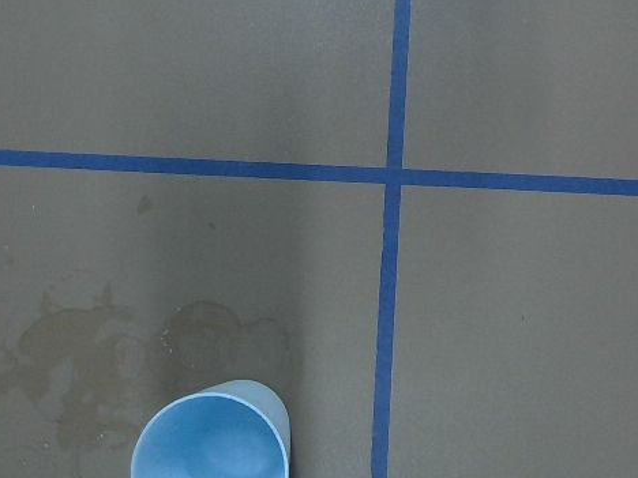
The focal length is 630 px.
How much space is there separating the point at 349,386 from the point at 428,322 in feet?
0.207

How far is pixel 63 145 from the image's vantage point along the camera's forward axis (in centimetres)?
40.8

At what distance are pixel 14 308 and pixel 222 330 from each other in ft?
0.435

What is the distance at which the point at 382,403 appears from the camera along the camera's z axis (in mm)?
393

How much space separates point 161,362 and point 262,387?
67 millimetres

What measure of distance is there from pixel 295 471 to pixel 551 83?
0.290m

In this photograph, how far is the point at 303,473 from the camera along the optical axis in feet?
1.305

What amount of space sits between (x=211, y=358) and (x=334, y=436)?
9.0 centimetres

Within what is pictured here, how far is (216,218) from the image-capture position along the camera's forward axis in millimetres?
401

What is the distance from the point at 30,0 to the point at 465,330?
1.143ft

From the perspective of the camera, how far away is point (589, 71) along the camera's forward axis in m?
0.382

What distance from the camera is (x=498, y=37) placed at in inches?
15.22

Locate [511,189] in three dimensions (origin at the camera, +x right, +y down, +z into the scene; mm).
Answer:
(121, -31, 386)

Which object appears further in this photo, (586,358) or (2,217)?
(2,217)

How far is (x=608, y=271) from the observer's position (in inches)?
15.03

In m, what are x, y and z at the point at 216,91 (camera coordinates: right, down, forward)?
(-0.065, -0.094, 0.400)

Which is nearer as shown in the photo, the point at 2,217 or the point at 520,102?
the point at 520,102

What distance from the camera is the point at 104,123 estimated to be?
0.406 meters

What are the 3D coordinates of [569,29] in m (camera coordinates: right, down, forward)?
(0.158, -0.133, 0.383)

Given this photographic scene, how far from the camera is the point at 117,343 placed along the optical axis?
406 mm
